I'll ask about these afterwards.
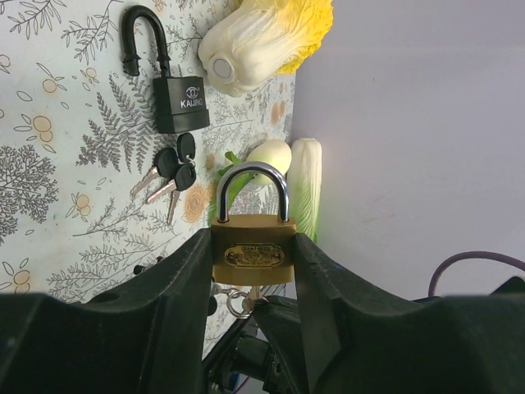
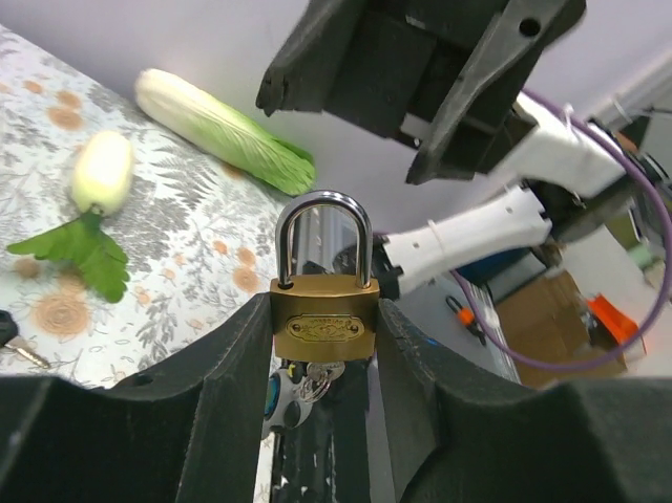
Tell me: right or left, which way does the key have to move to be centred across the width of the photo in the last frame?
right
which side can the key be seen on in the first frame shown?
left
